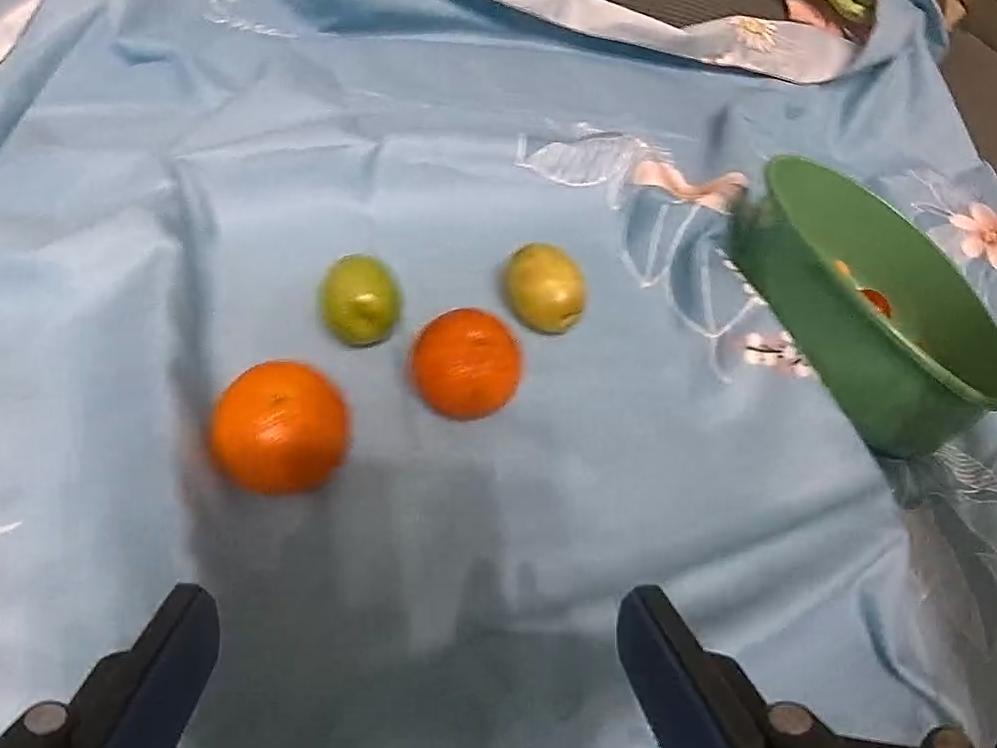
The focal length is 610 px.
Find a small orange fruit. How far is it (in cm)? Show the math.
Pixel: (281, 426)
Opposite edges: (211, 428), (348, 428)
Span in pixels = 348 − 211 = 137 px
Actual span ≈ 4.4 cm
Depth = focal length × actual span ÷ span in pixels = 610 × 4.4 ÷ 137 = 19.6 cm
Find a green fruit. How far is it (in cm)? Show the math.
Pixel: (359, 291)
Opposite edges: (321, 301), (401, 301)
Span in pixels = 401 − 321 = 80 px
Actual span ≈ 3.2 cm
Depth = focal length × actual span ÷ span in pixels = 610 × 3.2 ÷ 80 = 24.4 cm
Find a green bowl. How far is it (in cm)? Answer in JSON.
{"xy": [920, 372], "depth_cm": 21.3}
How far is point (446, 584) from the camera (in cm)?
19.9
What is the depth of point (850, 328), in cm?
23.2
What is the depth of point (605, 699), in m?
0.174
